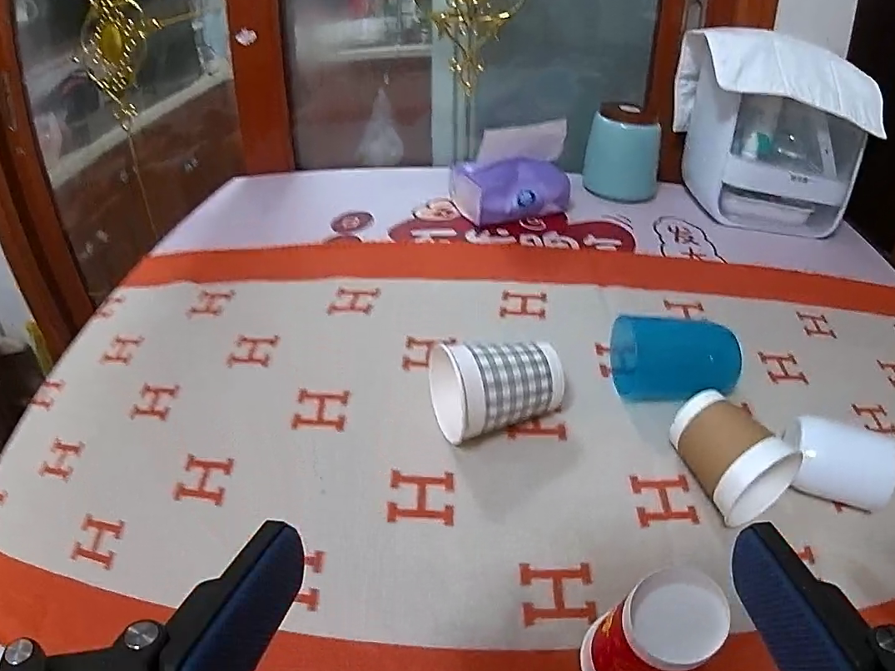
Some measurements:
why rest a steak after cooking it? so it keeps its juices
How long is the cups at [499, 391], as best you can tell? Answer in millimeters. Format: JSON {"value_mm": 102}
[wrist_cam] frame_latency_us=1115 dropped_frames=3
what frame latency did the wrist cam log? The logged frame latency was 1115 us.
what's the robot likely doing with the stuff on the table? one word tidying
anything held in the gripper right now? no, nothing held
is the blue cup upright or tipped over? tipped on its side
